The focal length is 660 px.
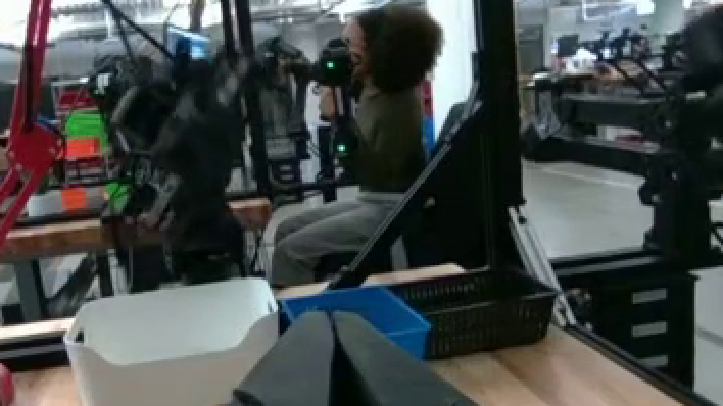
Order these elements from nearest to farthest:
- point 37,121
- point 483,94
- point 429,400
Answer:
point 429,400 < point 37,121 < point 483,94

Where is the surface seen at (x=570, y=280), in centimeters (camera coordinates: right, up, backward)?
(24.9, -9.5, -83.2)

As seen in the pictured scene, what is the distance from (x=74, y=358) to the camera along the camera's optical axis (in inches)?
21.71

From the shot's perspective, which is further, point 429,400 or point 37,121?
point 37,121

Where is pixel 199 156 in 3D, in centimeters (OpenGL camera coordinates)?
(-17.8, 5.1, -70.9)

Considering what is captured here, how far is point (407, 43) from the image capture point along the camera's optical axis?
1.987 metres

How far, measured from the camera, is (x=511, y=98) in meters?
0.784

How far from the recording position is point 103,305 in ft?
2.147

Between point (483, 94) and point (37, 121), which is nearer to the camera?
point (37, 121)

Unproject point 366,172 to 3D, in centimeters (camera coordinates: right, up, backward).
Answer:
(0.8, 9.1, -202.8)

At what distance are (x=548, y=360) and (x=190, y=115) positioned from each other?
1.434ft

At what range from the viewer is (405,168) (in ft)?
6.678

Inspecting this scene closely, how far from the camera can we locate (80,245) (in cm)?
164.0

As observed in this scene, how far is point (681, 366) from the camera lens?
89.5 centimetres

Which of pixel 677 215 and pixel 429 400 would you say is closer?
pixel 429 400

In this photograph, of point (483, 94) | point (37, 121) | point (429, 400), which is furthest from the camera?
point (483, 94)

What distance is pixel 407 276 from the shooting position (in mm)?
896

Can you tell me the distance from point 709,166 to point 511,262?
0.274m

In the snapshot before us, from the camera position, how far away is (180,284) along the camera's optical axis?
751 millimetres

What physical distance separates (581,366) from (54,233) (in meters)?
1.406

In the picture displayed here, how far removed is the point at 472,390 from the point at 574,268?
31.7cm

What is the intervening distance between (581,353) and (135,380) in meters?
0.415

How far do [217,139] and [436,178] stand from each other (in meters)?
0.255
